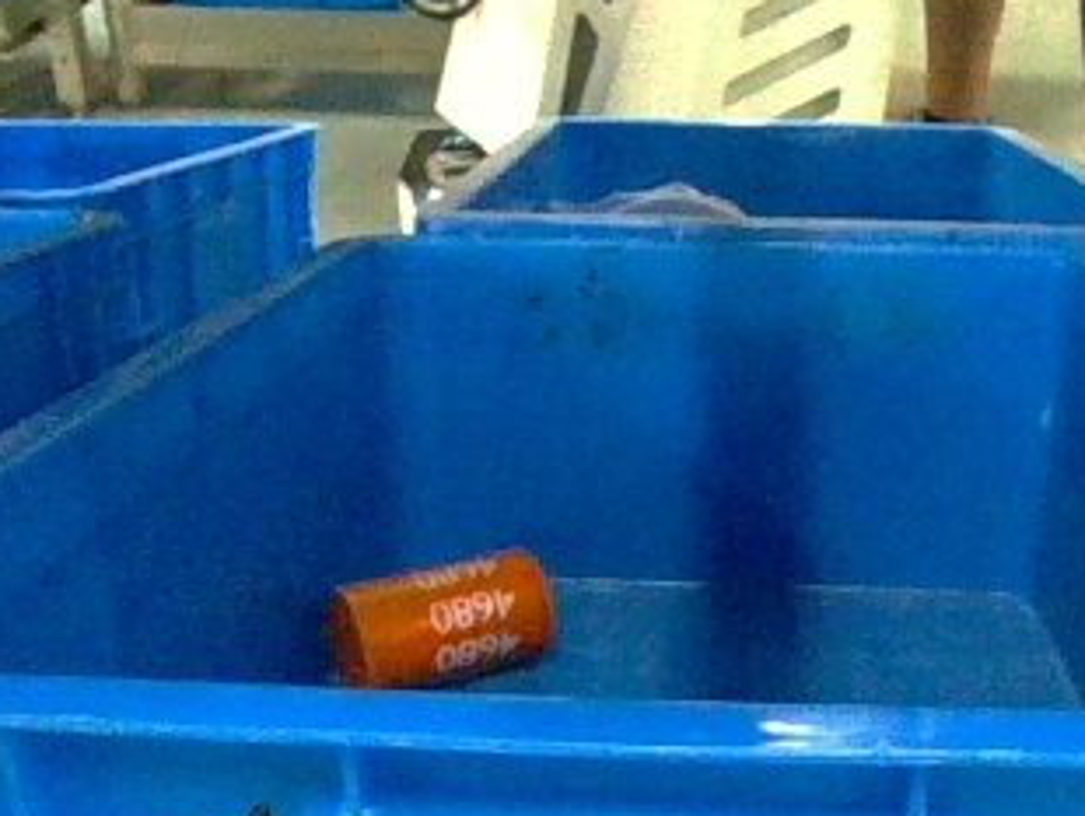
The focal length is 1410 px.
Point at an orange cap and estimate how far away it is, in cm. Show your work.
Position in the image: (442, 618)
Endpoints: (330, 648), (552, 601)
Size in the image = sqrt((552 - 330)^2 + (648 - 601)^2) = 227 px
Actual size: about 8.8 cm
Distance from the camera = focal length * actual size / size in the image = 1410 * 8.8 / 227 = 54.7 cm
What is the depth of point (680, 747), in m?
0.199
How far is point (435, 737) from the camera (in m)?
0.201
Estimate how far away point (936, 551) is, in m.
0.637
